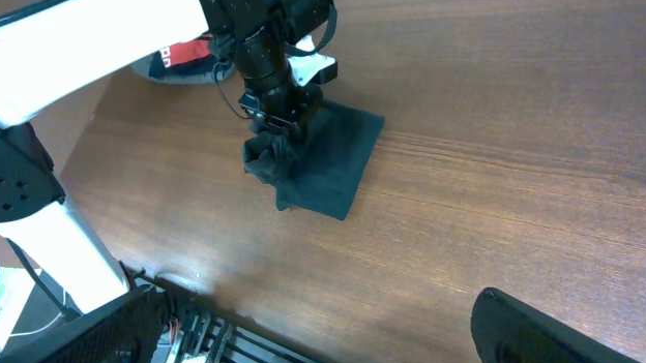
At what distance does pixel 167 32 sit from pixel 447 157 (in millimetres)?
395

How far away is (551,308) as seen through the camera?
0.391 metres

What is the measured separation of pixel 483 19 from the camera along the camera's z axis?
21.98 inches

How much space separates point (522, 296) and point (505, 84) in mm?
304

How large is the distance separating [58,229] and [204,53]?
20.35 inches

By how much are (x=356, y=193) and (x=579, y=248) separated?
290 mm

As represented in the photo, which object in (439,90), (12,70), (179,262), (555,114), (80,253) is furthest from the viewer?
(179,262)

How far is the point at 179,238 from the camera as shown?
63.6 cm

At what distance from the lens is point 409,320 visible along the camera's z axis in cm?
44.1

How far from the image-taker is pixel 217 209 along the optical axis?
626 mm

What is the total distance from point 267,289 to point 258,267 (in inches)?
1.57

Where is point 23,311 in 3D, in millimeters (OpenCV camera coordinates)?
(-673, 293, 735)

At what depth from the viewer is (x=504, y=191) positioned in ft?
1.487

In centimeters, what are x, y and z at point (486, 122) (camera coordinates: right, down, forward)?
(24.0, -8.7, 49.7)

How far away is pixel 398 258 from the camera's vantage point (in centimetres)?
47.5

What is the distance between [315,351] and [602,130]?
0.482m

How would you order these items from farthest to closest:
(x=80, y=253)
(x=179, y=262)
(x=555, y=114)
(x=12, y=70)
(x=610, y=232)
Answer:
(x=179, y=262) > (x=555, y=114) > (x=610, y=232) > (x=80, y=253) > (x=12, y=70)

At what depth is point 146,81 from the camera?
0.874 metres

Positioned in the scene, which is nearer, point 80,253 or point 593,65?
point 80,253

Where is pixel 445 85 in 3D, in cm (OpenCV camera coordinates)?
(19.7, -15.5, 54.2)

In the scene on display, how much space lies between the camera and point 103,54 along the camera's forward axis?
265 millimetres

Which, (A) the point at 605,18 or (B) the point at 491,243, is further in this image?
(A) the point at 605,18

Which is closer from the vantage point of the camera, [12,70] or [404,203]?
[12,70]
